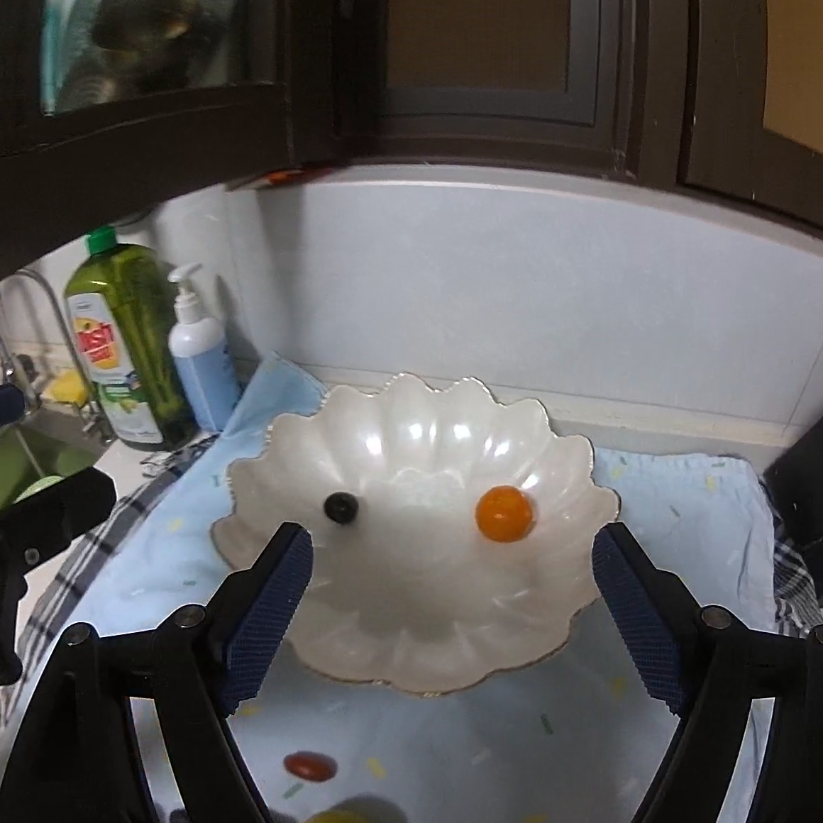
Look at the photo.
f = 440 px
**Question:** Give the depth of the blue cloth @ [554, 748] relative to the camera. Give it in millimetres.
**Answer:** 201 mm

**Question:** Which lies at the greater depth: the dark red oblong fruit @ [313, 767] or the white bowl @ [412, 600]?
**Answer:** The white bowl

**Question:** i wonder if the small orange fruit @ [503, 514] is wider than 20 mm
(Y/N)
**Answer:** Y

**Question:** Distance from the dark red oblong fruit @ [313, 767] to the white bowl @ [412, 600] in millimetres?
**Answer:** 140 mm

